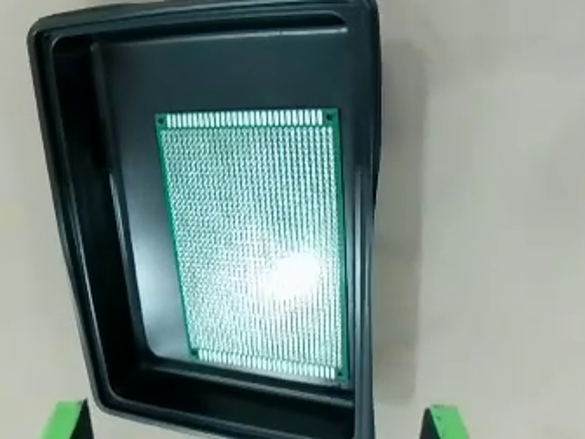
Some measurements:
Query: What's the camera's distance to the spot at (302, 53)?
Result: Around 22.7 centimetres.
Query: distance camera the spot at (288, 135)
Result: Around 24.1 centimetres.
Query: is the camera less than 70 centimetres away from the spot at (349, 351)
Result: Yes.
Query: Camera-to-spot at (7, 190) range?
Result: Around 30.2 centimetres.
